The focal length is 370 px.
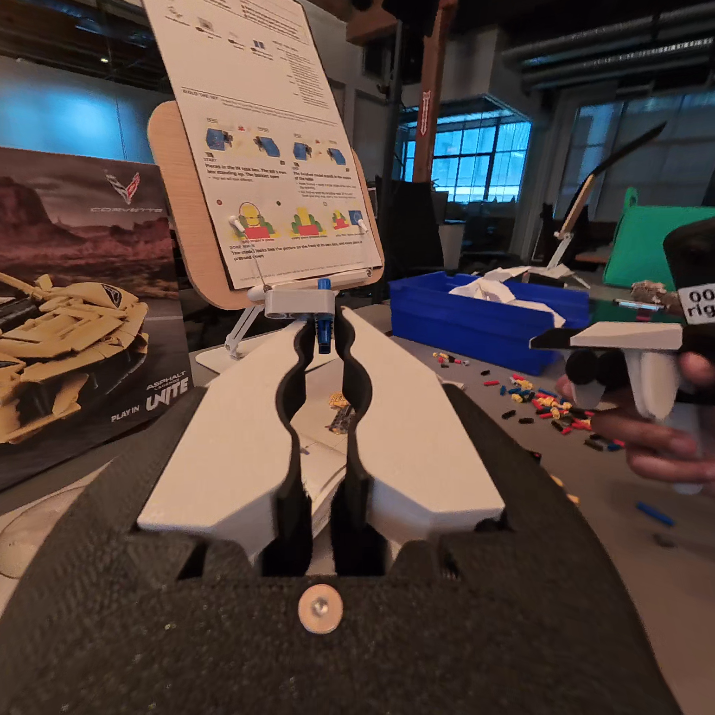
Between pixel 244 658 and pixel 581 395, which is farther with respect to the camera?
pixel 581 395

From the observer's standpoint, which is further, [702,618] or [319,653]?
[702,618]

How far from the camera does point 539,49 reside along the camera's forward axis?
187.95 inches

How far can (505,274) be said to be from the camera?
73.3 centimetres

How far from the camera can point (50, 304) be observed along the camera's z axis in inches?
11.48

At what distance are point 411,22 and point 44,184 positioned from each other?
79.8cm

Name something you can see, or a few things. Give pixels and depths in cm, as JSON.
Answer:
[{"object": "paper stand", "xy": [265, 145], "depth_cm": 47.1}, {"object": "blue pin", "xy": [322, 333], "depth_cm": 13.0}, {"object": "short grey beam", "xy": [298, 303], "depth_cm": 12.1}, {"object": "blue bin", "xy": [463, 318], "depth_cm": 62.0}]

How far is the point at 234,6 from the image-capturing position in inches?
18.75

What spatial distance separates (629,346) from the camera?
0.24 meters

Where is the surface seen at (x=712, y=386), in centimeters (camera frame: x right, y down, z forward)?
(21.0, 1.7, 24.2)

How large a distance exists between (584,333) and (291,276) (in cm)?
33.7

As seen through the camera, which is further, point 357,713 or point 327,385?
point 327,385

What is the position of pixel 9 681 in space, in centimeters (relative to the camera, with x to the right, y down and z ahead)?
(-4.3, 4.0, 4.4)

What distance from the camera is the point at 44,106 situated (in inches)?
117.91

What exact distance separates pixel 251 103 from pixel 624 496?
1.943 feet

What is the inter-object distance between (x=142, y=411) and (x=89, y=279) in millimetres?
146

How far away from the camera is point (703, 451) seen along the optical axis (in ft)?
0.95

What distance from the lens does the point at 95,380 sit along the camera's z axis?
0.34m
